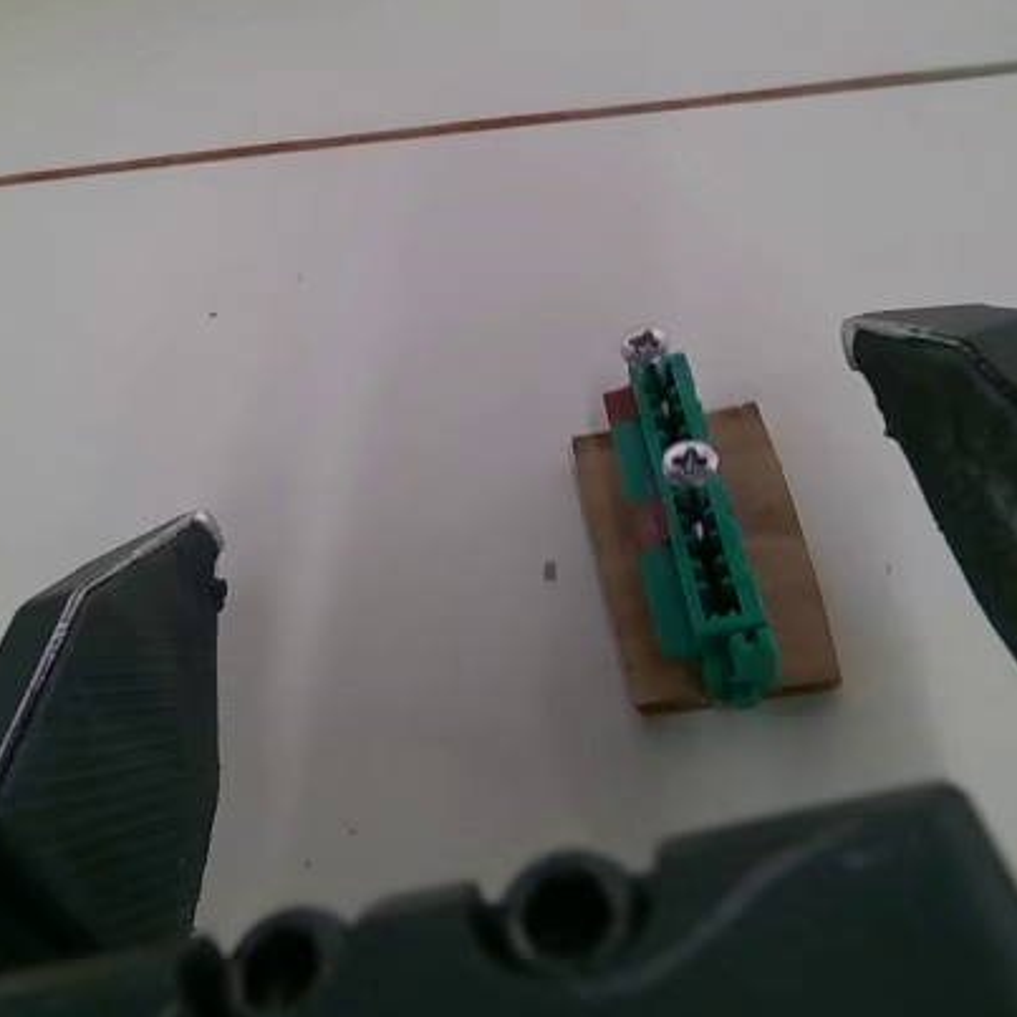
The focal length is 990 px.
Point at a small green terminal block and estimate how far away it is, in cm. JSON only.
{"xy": [702, 586], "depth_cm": 11.5}
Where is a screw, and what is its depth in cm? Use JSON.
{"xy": [690, 460], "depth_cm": 12.3}
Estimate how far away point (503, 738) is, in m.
0.11
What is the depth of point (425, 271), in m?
0.16
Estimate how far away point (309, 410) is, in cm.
14.6
